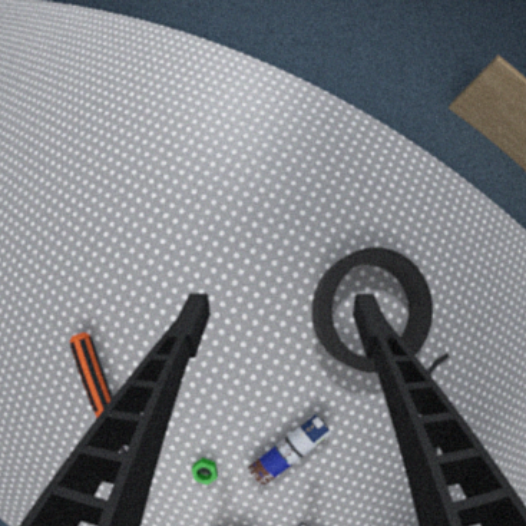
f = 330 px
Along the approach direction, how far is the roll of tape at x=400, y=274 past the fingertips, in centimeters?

12.9 cm

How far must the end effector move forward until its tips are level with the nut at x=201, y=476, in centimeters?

3.0 cm

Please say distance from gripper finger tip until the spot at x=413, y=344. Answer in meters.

0.165 m

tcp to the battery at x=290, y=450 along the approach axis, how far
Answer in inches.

1.6 in

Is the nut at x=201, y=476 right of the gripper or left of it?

left

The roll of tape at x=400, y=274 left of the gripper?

no

